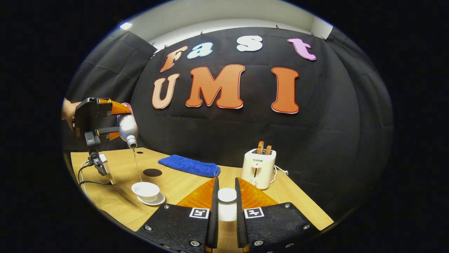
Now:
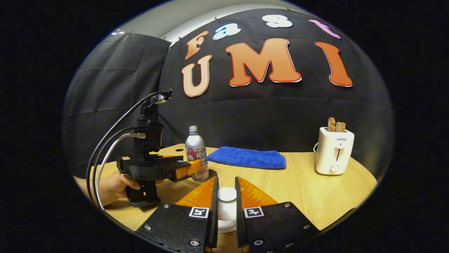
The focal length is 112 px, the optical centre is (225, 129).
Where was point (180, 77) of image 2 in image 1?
[152, 88]
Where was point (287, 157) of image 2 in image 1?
[222, 169]
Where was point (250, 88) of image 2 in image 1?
[200, 109]
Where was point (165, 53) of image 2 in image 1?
[148, 60]
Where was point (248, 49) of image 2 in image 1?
[207, 73]
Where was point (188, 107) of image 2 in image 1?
[153, 117]
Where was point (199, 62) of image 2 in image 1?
[169, 78]
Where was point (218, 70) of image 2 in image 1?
[180, 89]
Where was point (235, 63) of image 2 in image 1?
[193, 86]
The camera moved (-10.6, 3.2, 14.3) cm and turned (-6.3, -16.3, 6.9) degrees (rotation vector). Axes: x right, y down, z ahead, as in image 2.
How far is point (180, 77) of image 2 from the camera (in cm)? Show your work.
Match in image 1: (152, 88)
Lens distortion: too large to triangulate
Depth ~ 73.4 cm
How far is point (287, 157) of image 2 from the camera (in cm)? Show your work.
Match in image 1: (222, 169)
Lens distortion: too large to triangulate
Depth ~ 45.6 cm
